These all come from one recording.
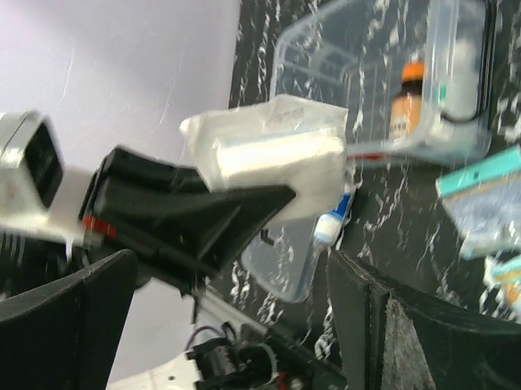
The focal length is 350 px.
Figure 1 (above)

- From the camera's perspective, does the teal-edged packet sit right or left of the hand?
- right
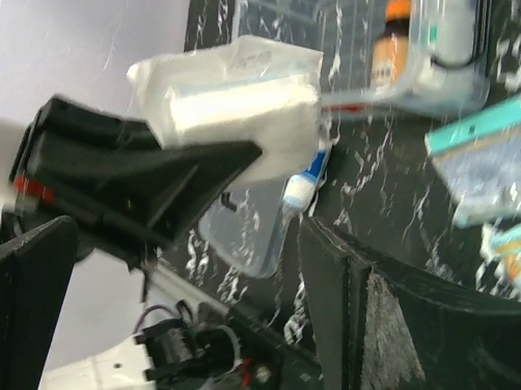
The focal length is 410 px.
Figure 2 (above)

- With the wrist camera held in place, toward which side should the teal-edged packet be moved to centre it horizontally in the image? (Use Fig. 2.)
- left
